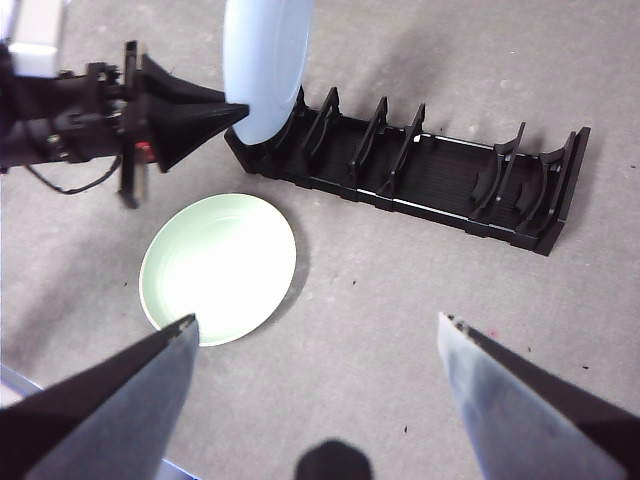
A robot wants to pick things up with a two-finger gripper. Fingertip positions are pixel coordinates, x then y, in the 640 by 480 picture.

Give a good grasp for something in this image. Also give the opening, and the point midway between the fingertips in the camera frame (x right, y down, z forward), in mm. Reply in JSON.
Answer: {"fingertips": [[219, 191], [222, 230]], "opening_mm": 62, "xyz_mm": [-143, -38, 601]}

